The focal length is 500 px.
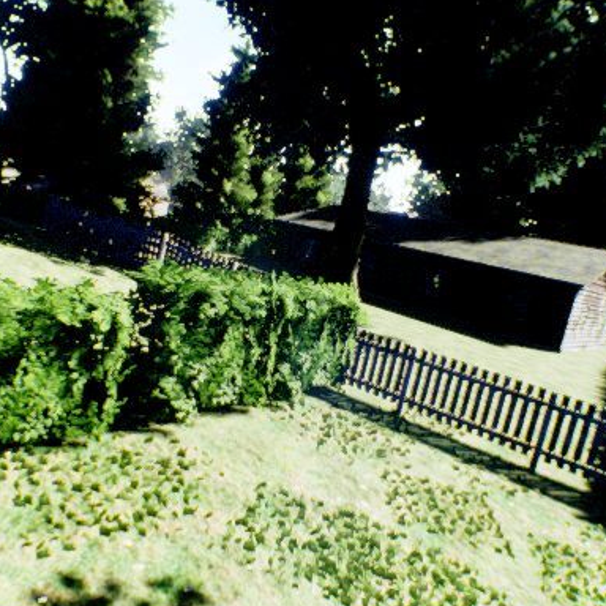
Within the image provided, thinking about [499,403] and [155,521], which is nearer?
[155,521]

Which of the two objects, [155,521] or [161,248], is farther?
[161,248]

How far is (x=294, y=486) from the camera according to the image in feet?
20.3

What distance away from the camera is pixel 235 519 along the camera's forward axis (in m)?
5.24

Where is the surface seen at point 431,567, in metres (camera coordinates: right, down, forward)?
(1.34, 2.75, 5.30)

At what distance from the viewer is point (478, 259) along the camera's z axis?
27.5 metres

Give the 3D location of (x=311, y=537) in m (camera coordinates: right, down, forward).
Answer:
(0.09, 2.45, 5.33)

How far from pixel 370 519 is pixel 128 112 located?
126ft

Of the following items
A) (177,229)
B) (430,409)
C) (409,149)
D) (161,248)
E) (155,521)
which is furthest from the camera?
(177,229)

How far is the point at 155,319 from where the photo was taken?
6.70 meters

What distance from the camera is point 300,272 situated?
3706cm

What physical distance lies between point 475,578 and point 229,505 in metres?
2.66

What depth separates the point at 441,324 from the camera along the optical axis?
26.6 m

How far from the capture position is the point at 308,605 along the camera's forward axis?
14.3 feet

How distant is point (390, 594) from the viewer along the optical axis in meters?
4.68

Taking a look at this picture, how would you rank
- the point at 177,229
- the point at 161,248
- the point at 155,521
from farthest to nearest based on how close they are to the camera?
the point at 177,229, the point at 161,248, the point at 155,521

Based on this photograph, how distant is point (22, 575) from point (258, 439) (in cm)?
377

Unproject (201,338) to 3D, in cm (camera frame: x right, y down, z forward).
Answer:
(-137, 47, 678)

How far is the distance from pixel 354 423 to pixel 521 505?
284 cm

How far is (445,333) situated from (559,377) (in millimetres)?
5713

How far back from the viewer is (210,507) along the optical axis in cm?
545

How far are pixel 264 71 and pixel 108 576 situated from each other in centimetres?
2725

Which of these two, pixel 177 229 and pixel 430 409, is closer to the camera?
pixel 430 409
